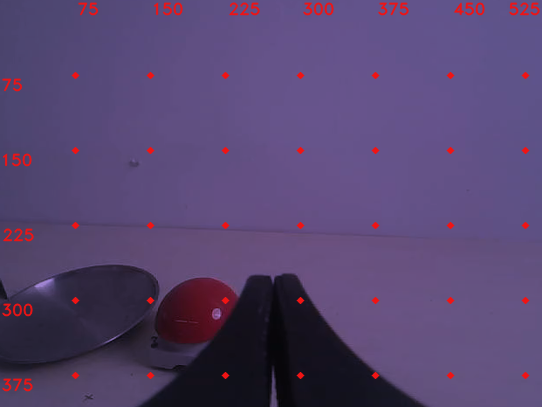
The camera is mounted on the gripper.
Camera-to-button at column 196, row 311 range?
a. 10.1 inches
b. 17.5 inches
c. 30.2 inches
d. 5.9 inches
b
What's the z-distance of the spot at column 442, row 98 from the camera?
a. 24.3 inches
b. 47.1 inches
a
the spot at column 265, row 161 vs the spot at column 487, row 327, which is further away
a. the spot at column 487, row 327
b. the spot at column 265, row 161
b
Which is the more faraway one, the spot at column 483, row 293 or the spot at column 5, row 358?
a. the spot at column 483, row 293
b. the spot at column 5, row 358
a
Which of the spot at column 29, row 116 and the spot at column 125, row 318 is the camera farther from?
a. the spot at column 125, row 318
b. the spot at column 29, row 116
b
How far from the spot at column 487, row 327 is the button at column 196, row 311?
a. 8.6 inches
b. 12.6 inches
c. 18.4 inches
b
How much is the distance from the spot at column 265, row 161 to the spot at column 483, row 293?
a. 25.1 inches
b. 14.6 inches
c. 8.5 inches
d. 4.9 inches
b
